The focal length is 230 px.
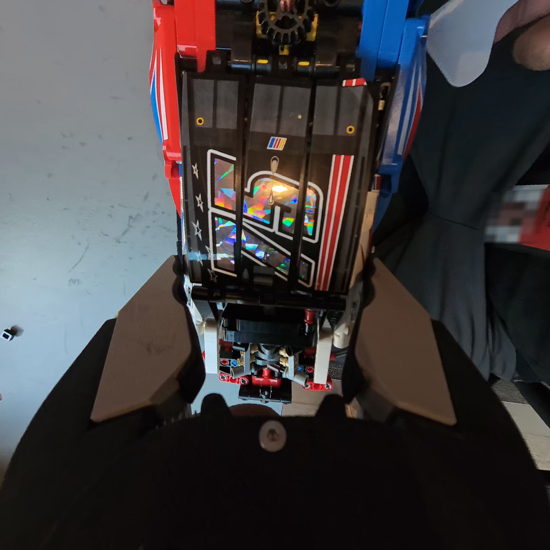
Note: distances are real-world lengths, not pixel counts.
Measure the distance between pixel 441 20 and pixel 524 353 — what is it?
0.35m

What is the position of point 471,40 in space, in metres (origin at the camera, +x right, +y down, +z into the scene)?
(0.088, -0.105, 0.104)

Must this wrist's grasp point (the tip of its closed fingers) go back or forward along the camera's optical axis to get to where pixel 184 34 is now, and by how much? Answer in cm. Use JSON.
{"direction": "back", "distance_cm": 6.3}

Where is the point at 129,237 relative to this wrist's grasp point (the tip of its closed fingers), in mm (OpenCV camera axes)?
(-108, -13, 20)

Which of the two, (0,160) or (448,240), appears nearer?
(0,160)

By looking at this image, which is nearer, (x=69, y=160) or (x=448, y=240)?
(x=69, y=160)

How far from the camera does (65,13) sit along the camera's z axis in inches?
5.15

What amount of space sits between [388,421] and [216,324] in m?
0.09

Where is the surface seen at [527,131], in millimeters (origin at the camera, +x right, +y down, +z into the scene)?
(256, -145, 234)

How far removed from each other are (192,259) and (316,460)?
0.283 ft

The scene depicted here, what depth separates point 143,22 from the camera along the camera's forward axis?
0.13 meters

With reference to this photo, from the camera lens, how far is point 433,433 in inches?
2.12

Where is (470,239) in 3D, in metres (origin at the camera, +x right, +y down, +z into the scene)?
(0.239, -0.043, 0.282)

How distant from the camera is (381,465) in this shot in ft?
0.15

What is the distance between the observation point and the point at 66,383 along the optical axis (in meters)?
0.06

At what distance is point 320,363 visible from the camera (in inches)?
5.45

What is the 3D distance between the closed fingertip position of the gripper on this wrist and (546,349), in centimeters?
32.0

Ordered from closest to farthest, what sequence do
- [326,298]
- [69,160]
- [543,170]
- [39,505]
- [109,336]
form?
1. [39,505]
2. [109,336]
3. [326,298]
4. [69,160]
5. [543,170]

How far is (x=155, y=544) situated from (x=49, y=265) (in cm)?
22.1

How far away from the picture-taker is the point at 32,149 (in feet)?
0.51

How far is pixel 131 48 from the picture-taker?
0.443ft

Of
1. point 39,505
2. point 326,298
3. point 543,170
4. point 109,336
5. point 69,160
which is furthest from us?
point 543,170

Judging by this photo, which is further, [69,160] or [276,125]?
[69,160]

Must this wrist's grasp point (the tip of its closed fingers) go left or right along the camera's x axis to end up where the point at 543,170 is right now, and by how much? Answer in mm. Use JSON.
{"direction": "right", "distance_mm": 287}

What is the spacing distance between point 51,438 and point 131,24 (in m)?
0.20

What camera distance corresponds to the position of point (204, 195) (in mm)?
95

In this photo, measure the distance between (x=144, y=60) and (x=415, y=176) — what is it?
12.65 inches
